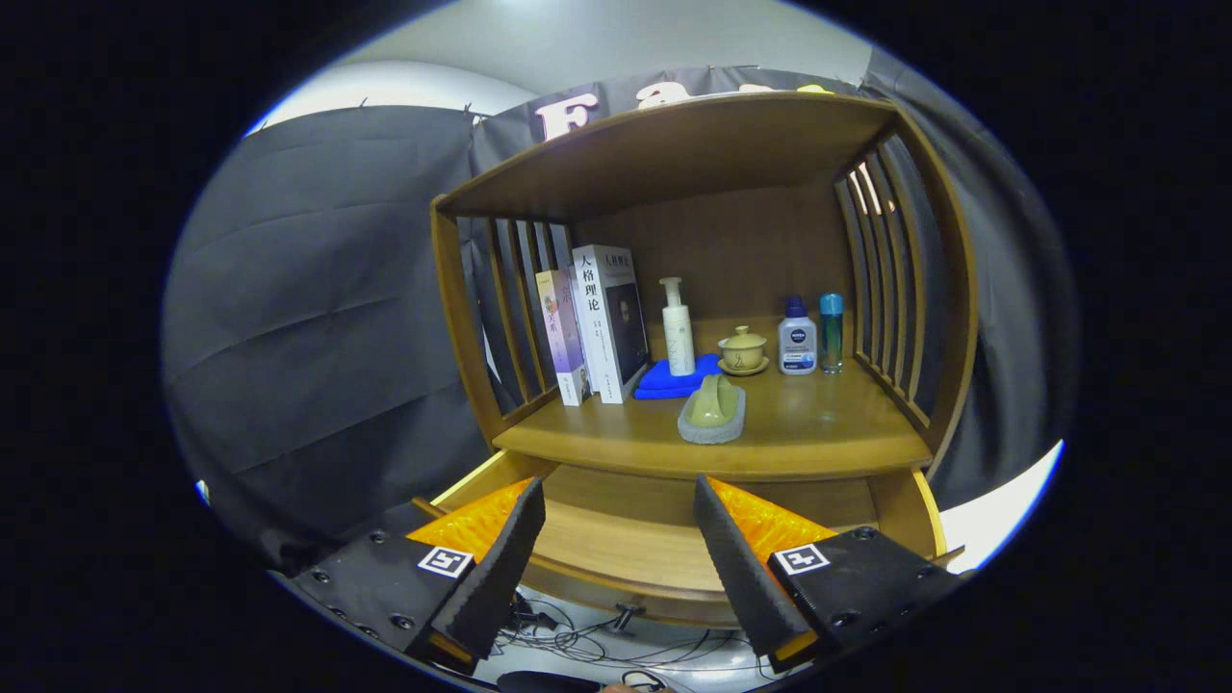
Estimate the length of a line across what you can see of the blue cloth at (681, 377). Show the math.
Real span ≈ 12.8 cm
Edges: (639, 383), (721, 372)
Span in the image = √((721 - 639)² + (383 - 372)²) = 83 px
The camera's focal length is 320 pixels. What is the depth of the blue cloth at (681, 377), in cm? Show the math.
Distance from the camera = focal length · real span / span in the image = 320 · 12.8 / 83 = 49.3 cm
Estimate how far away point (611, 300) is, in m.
0.447
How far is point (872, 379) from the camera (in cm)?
36.5
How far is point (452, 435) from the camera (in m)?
0.858
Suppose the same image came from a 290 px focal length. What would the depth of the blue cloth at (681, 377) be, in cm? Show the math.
Distance from the camera = focal length · real span / span in the image = 290 · 12.8 / 83 = 44.7 cm
